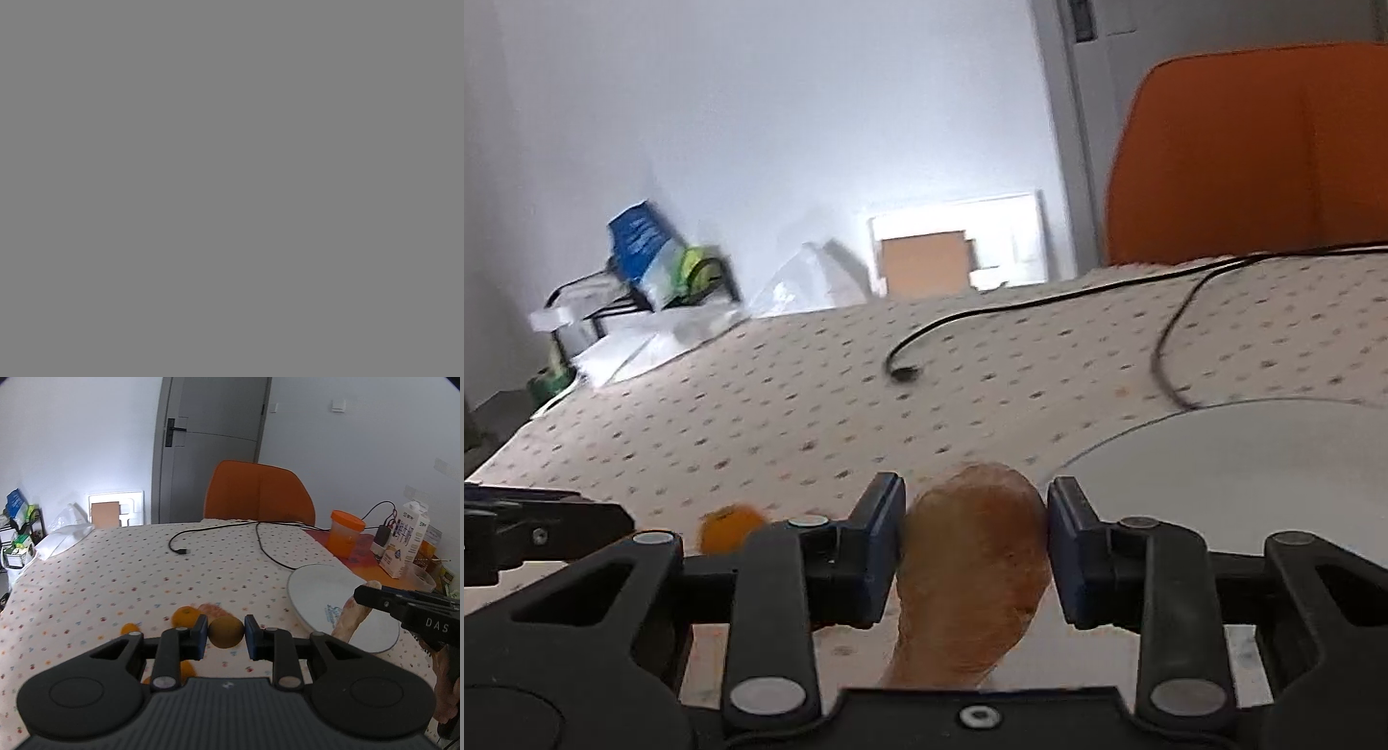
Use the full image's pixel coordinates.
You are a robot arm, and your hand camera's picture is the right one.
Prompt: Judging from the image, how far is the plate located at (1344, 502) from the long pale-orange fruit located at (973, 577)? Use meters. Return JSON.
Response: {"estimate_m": 0.21}

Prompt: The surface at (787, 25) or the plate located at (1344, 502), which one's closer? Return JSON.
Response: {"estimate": "plate located at (1344, 502)"}

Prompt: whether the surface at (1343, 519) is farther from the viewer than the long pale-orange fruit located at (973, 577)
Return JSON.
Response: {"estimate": true}

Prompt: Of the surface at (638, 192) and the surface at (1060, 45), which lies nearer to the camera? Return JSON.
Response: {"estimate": "surface at (1060, 45)"}

